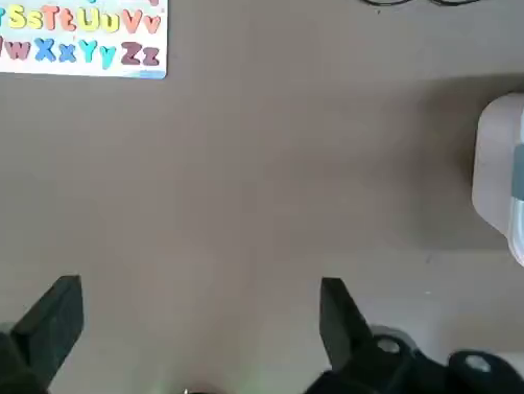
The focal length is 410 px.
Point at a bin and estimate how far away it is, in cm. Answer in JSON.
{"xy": [495, 168], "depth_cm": 53.4}
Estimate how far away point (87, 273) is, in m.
0.675
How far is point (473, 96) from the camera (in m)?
0.593
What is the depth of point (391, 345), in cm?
9.4
